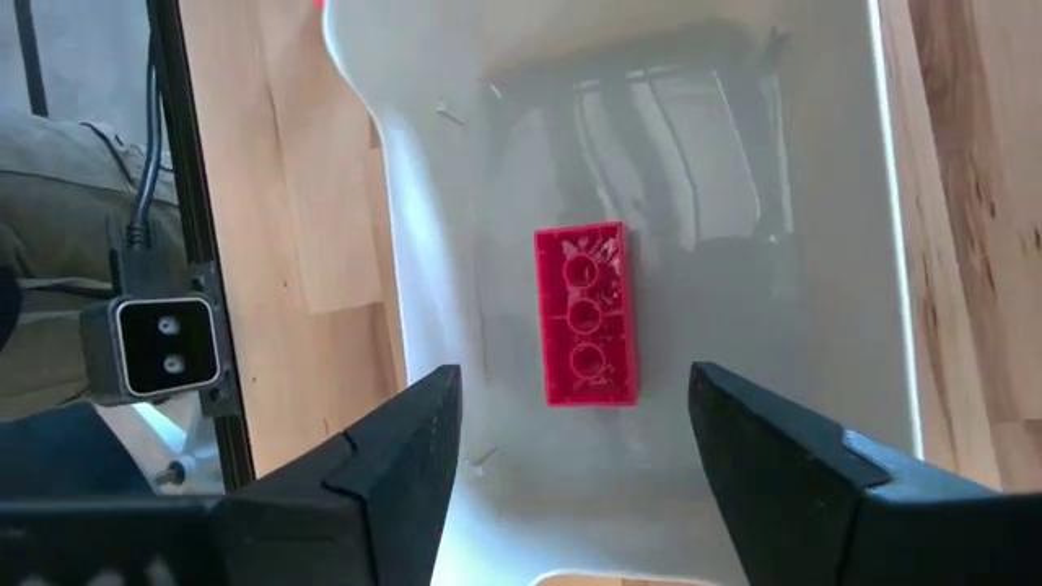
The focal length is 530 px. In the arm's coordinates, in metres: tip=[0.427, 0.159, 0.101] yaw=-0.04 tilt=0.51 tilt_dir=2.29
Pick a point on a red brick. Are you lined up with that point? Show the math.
Red brick: at (582, 313)
Going straight down, the gripper lands at: (652, 344)
Offset right in the image ≈ -0.023 m
Offset up in the image ≈ 0.012 m
Image right, in the arm's axes = (cos(yaw), sin(yaw)) = (cos(-0.04), sin(-0.04)) = (0.999, -0.040)
Image up, in the arm's axes = (-sin(yaw), cos(yaw)) = (0.040, 0.999)
Move = offset right × image right + offset up × image up = -0.023 × (0.999, -0.040) + 0.012 × (0.040, 0.999) = (-0.022, 0.013) m
Goal = tip + move = (0.427, 0.159) + (-0.022, 0.013) = (0.405, 0.172) m
Length of the move = √((-0.022)² + 0.013²) = 0.026 m
Lined up (within 0.02 m)? 0.026 ≥ 0.02, so no
